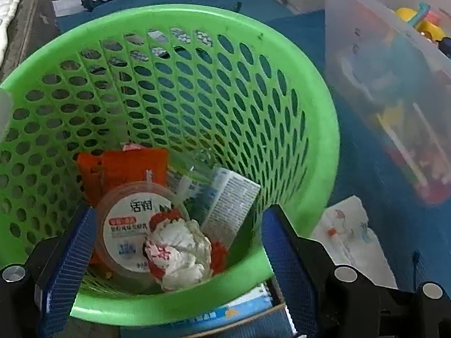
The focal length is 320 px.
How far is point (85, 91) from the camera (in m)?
0.322
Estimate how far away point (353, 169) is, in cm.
47.0
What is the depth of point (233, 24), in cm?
27.2
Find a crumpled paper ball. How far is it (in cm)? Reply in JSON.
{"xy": [179, 253], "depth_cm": 23.8}
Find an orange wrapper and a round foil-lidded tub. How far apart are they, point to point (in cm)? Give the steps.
Orange wrapper: pixel (125, 167), depth ≈ 30.0 cm
Round foil-lidded tub: pixel (132, 224), depth ≈ 26.8 cm
Difference across the image ≈ 4.8 cm
Depth difference = 30.0 − 26.8 = 3.2 cm
Total distance = √(difference across the image² + depth difference²) = √(4.8² + 3.2²) = 5.8 cm
